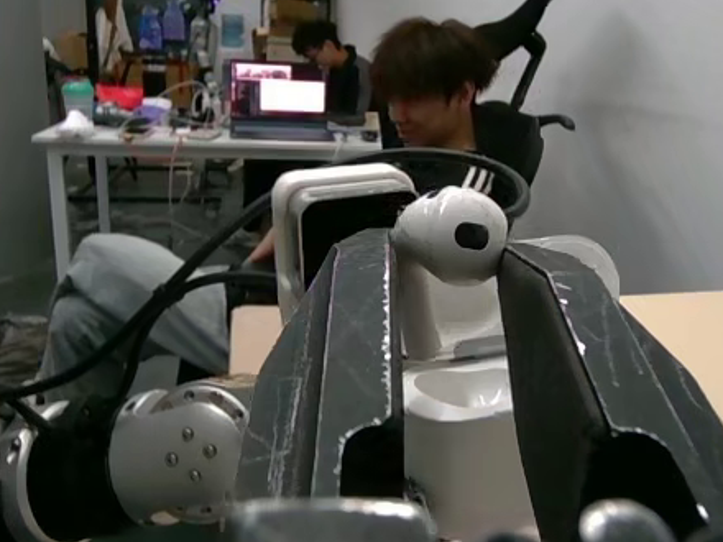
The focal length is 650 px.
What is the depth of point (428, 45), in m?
1.139
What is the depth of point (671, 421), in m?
0.060
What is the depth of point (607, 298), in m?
0.074
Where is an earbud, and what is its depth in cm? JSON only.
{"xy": [451, 232], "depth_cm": 9.8}
